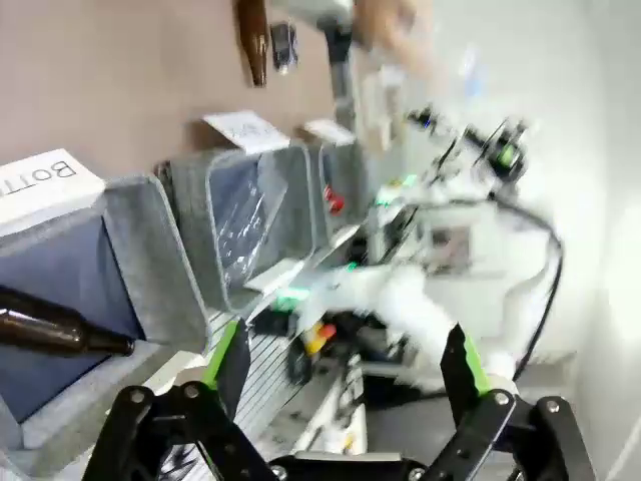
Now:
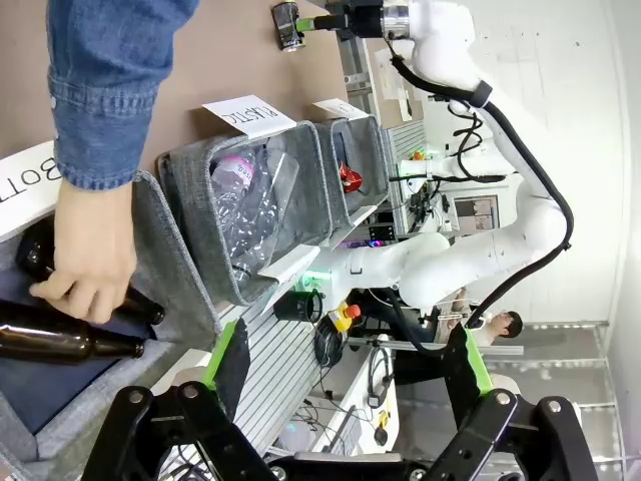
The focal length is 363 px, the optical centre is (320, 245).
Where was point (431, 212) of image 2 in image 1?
[405, 240]
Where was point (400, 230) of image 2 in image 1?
[374, 256]
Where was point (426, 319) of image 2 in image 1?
[393, 347]
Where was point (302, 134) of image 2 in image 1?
[294, 153]
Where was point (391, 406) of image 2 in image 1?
[358, 428]
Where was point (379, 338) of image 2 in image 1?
[351, 359]
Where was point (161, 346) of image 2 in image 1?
[150, 347]
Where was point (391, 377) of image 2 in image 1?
[360, 397]
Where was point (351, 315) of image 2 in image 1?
[325, 334]
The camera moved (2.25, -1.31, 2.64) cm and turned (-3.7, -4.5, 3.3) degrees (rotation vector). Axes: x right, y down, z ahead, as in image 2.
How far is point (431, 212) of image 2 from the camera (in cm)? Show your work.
Match in image 1: (405, 240)
Lens distortion: small
Corrected for the turn = (405, 240) rotated by (3.7, 4.5, -3.3) degrees = (435, 210)
Shift in x = 435 - 431 = 4 px, too small to triangulate
Depth by eye ≈ 248.8 cm
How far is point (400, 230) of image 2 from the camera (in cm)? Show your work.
Match in image 1: (374, 256)
Lens distortion: small
Corrected for the turn = (374, 256) rotated by (3.7, 4.5, -3.3) degrees = (403, 229)
Shift in x = 403 - 400 = 3 px, too small to triangulate
Depth by eye ≈ 208.6 cm
